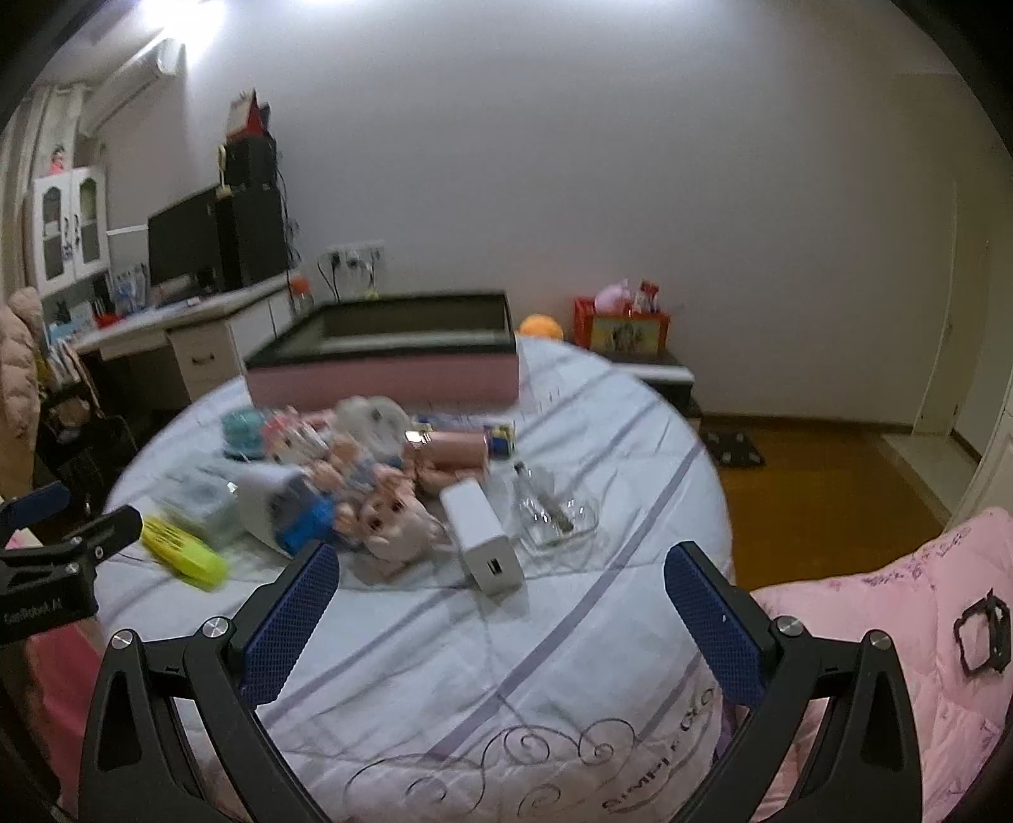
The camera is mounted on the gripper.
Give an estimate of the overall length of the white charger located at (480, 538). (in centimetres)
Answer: It's 6.3 cm long.
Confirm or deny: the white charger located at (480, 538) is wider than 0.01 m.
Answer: yes
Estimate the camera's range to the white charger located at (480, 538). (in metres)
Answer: 0.181 m or so.
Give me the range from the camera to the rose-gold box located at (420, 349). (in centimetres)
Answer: Estimated at 34.3 cm.
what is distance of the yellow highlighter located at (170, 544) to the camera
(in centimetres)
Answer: 17.4 cm from the camera.
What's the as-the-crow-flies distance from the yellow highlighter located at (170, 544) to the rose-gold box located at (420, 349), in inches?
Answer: Straight line: 10.3 in.
